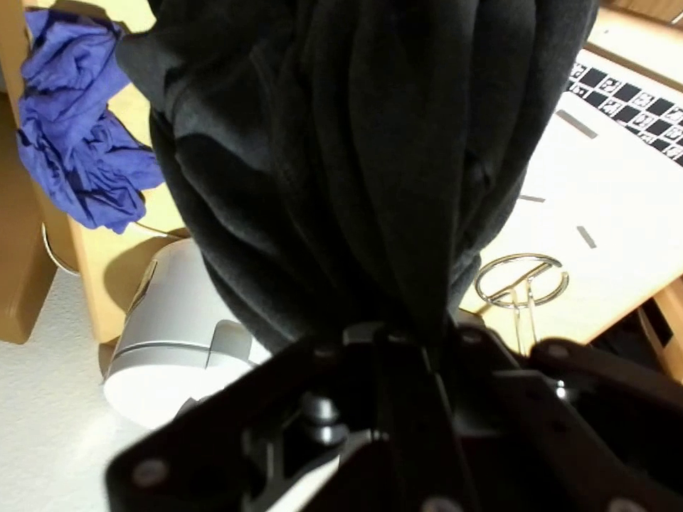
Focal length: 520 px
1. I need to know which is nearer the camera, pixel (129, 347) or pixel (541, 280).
Pixel (129, 347).
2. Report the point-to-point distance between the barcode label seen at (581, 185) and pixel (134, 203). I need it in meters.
I don't see any barcode label in this image.
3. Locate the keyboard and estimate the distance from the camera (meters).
(681, 127), 0.556m
